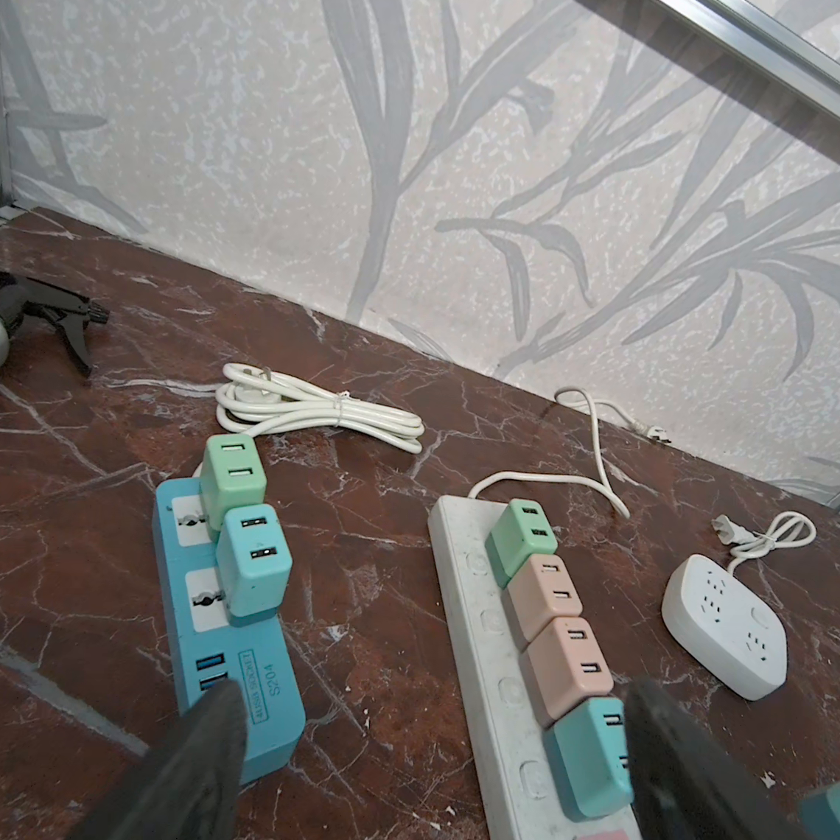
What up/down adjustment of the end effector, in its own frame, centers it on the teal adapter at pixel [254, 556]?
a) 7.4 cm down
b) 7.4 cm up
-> a
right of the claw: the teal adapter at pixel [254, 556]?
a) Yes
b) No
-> b
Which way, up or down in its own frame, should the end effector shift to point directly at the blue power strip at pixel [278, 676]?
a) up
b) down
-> b
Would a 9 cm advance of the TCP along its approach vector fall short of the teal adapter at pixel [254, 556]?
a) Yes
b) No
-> a
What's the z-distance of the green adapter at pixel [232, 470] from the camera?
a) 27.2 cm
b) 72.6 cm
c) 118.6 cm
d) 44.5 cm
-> a
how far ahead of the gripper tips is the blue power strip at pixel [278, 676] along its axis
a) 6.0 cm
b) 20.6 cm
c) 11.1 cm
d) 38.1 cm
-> c
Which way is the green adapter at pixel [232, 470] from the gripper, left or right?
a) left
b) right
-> a
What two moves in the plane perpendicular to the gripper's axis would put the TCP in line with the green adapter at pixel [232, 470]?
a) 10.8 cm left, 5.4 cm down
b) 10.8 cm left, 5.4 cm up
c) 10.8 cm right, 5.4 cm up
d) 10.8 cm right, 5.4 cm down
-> a
